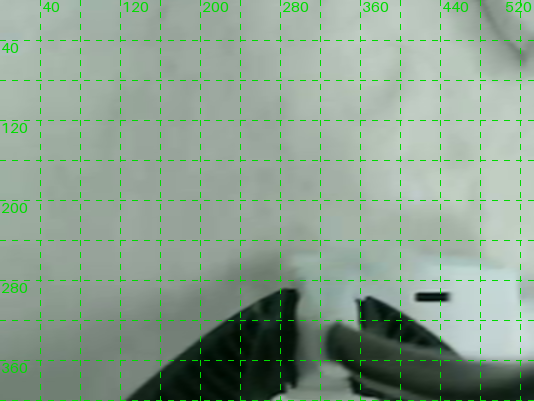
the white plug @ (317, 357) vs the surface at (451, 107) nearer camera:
The white plug @ (317, 357).
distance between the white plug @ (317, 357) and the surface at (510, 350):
1.8 inches.
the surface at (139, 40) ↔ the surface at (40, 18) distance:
0.9 inches.
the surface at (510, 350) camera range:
5.3 inches.
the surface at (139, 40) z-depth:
6.1 inches.
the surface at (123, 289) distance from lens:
5.9 inches.
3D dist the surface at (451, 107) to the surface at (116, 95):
3.0 inches.
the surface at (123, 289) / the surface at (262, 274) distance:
1.2 inches.
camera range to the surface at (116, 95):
6.1 inches.
